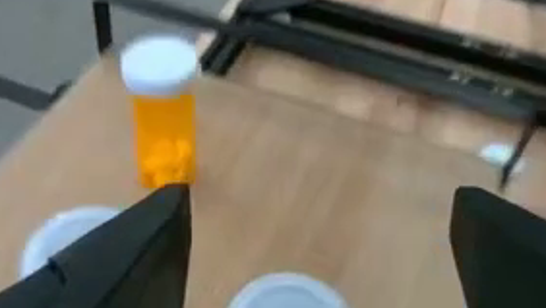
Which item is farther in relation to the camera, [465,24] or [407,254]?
[465,24]

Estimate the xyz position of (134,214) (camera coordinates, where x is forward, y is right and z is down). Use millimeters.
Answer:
(92, -20, 9)

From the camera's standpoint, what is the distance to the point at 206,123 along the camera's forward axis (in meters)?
0.280

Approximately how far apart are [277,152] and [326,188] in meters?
0.027

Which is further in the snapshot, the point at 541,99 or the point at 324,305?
the point at 541,99

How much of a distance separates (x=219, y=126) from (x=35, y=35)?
163.0 cm

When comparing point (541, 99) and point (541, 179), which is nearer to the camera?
point (541, 179)

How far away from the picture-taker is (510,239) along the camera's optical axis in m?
0.086

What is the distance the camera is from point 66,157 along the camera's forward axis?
0.262m

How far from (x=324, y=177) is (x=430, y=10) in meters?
0.377

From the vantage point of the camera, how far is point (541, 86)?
1.709ft

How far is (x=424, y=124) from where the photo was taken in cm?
49.9

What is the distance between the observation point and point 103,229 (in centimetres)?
8.7

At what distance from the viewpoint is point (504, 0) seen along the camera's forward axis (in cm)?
60.7

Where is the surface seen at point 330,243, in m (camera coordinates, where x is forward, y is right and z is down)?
(0.243, 0.022, 0.034)

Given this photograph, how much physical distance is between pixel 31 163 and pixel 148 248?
0.648ft

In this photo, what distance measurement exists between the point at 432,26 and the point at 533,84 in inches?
3.95

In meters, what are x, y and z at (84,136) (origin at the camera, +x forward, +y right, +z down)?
(0.271, -0.081, -0.008)

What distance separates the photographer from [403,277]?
0.235 meters

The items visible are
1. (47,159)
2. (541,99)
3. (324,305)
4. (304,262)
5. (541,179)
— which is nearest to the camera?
(324,305)

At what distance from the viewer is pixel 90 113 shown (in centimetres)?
28.0

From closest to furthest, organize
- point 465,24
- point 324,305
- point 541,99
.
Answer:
point 324,305 < point 541,99 < point 465,24

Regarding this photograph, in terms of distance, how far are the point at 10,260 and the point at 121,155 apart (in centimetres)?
6.0
